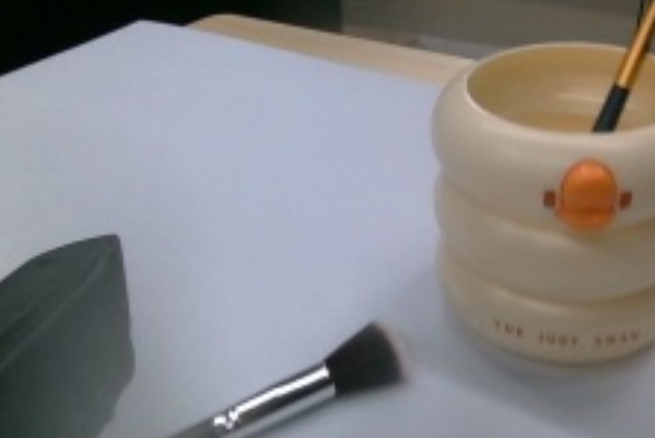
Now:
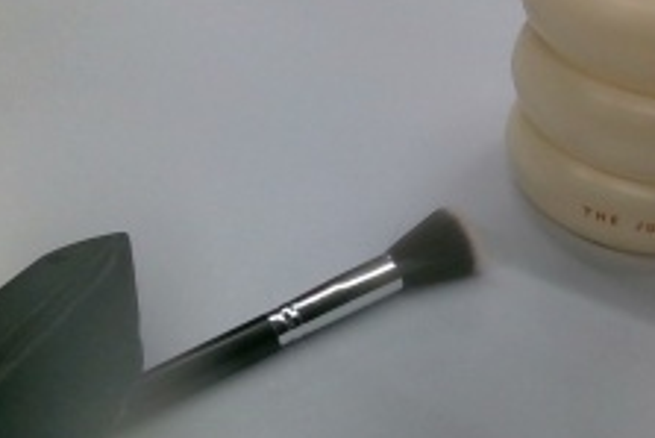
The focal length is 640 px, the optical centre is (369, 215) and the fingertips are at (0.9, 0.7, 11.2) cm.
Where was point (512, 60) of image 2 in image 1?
[434, 199]
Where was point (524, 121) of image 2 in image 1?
[447, 249]
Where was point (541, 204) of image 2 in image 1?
[464, 318]
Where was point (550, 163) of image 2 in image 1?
[468, 282]
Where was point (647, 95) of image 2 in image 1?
[535, 227]
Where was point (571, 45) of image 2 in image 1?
[474, 188]
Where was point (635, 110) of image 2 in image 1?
[532, 239]
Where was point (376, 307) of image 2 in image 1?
[311, 413]
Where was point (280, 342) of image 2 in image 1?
out of view
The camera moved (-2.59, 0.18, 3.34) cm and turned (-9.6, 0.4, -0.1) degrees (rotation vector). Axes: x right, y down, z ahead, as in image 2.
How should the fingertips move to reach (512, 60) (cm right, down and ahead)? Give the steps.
Same point in image 1: (434, 199)
Lens distortion: small
Corrected for the turn = (434, 199) rotated by (9.6, -0.4, 0.1) degrees = (431, 90)
Disparity in x = 431 − 512 = -81 px
Pixels from centre = 431 − 369 = 62 px
Depth = (focal length × move right − pixels from centre × move ahead) ÷ disparity = (640 × (-2.59) − 62 × 3.34) ÷ (-81) = (-1657.6 − 207.08) ÷ (-81) = -1864.68 ÷ (-81) = 23.0 cm
Right of the camera = (x − centre x) × depth ÷ focal length = (512 − 369) × 23.0 ÷ 640 = 5.1 cm
Down from the camera = (y − centre y) × depth ÷ focal length = (60 − 215) × 23.0 ÷ 640 = -5.6 cm
Offset = (right, down, depth) − fingertips = (5.1, -5.6, 23.0) − (0.9, 0.7, 11.2) = (4.2, -6.3, 11.8) cm
Would closing now pinch that exact spot? no
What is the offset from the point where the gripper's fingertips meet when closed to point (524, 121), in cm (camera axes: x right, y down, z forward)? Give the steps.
Same point in image 1: (447, 249)
Lens distortion: small
Corrected for the turn = (447, 249) rotated by (9.6, -0.4, 0.1) degrees = (443, 142)
Disparity in x = 443 − 524 = -81 px
Pixels from centre = 443 − 369 = 74 px
Depth = (focal length × move right − pixels from centre × move ahead) ÷ disparity = (640 × (-2.59) − 74 × 3.34) ÷ (-81) = (-1657.6 − 247.16) ÷ (-81) = -1904.76 ÷ (-81) = 23.5 cm
Right of the camera = (x − centre x) × depth ÷ focal length = (524 − 369) × 23.5 ÷ 640 = 5.7 cm
Down from the camera = (y − centre y) × depth ÷ focal length = (121 − 215) × 23.5 ÷ 640 = -3.5 cm
Offset = (right, down, depth) − fingertips = (5.7, -3.5, 23.5) − (0.9, 0.7, 11.2) = (4.8, -4.2, 12.3) cm
Would closing now pinch that exact spot? no
